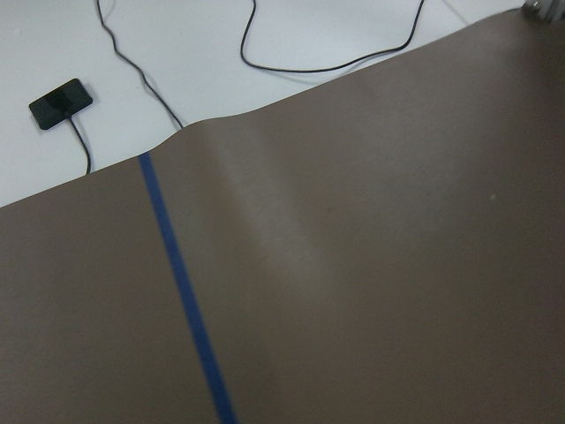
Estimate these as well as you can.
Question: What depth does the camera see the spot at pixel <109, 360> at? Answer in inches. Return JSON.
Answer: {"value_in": 10.5}

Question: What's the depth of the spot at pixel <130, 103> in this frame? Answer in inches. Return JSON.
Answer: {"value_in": 18.3}

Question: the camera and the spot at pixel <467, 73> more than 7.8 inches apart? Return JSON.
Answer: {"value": true}

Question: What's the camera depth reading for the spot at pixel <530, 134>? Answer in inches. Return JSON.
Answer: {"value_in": 12.3}

